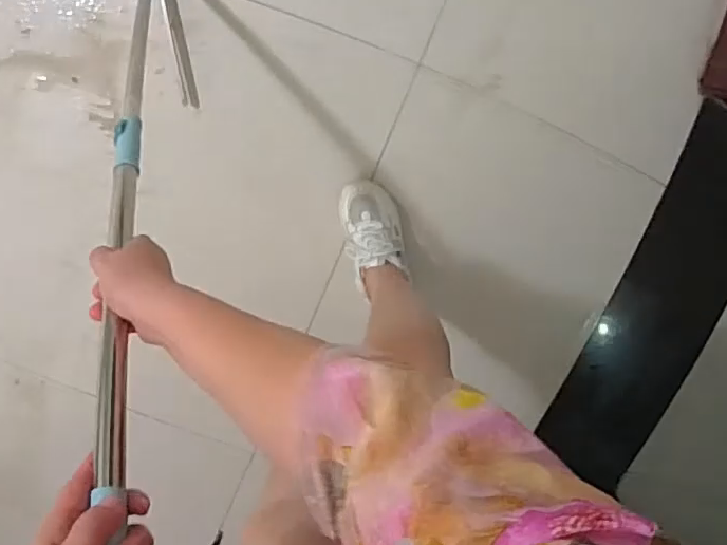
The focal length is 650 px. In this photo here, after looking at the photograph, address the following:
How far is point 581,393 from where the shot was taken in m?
1.240

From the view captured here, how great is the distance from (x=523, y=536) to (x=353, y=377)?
13.7 cm

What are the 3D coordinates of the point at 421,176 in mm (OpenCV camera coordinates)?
(97, -160, 1072)

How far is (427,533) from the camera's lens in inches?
8.42

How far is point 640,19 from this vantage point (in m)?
0.985

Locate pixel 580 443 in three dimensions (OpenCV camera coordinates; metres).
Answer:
(0.460, 0.351, 1.270)

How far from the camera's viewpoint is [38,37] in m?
0.958

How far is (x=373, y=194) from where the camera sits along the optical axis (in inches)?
41.33

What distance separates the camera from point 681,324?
1201mm

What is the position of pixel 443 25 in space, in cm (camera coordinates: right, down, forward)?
(13.6, -39.9, 99.2)

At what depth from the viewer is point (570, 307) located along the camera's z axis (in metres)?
1.163

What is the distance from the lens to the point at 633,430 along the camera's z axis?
49.86 inches

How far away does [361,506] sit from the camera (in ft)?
0.850
